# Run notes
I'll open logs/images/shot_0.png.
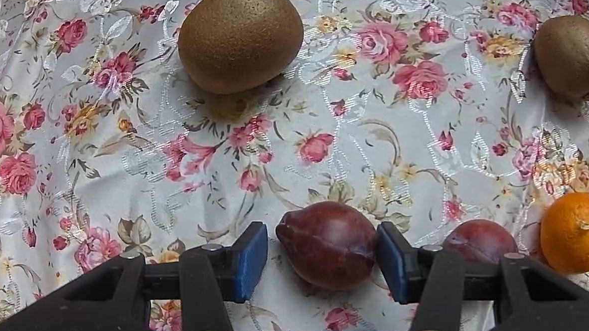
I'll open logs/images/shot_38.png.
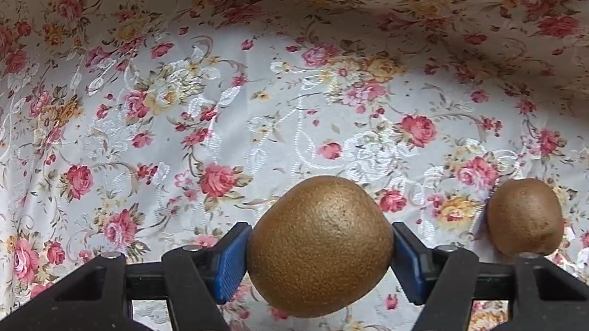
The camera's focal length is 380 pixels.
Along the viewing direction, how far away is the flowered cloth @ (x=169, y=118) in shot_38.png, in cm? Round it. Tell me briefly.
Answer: Estimated at 25 cm.
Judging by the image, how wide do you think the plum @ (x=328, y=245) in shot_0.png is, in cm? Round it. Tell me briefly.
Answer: Something like 4 cm.
